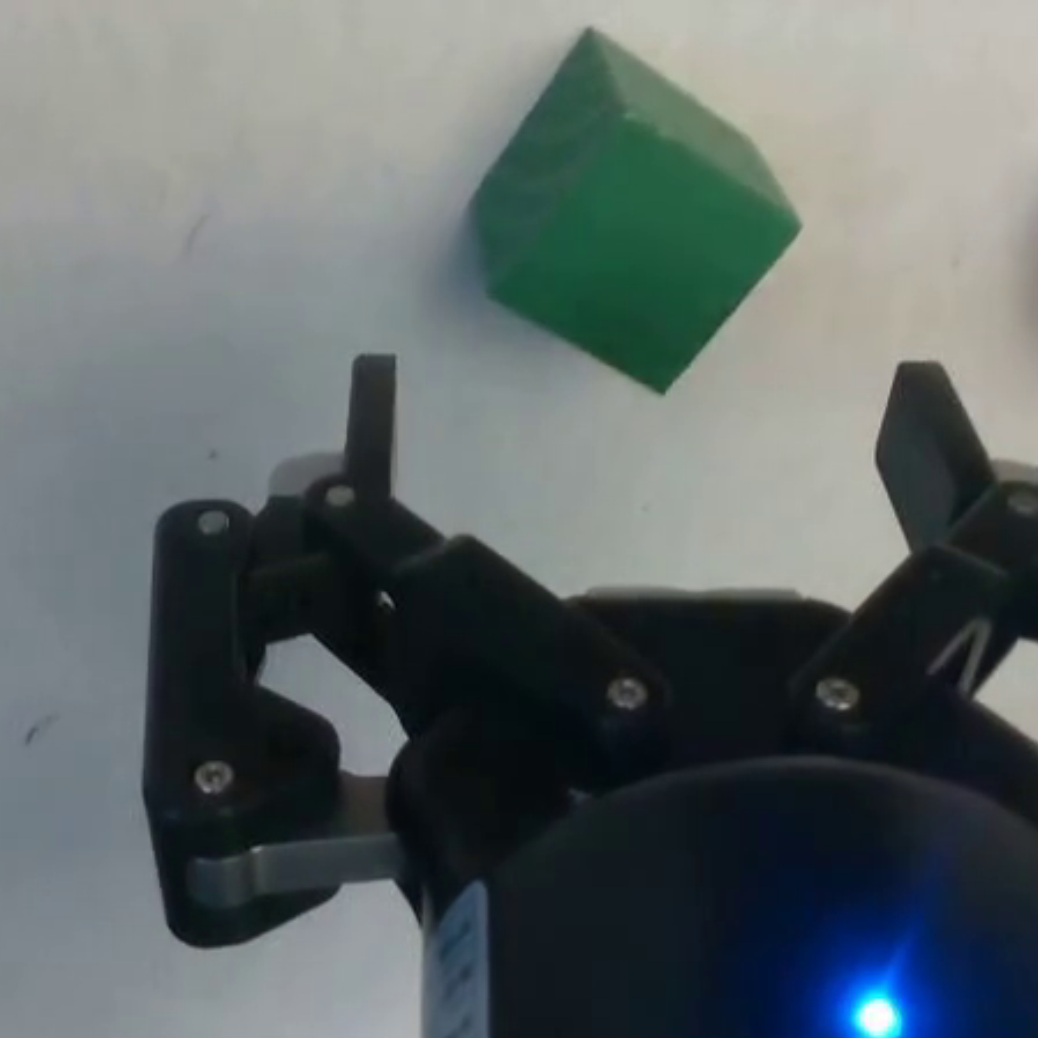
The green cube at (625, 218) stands 53 millimetres high.
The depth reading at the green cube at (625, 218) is 294 millimetres.
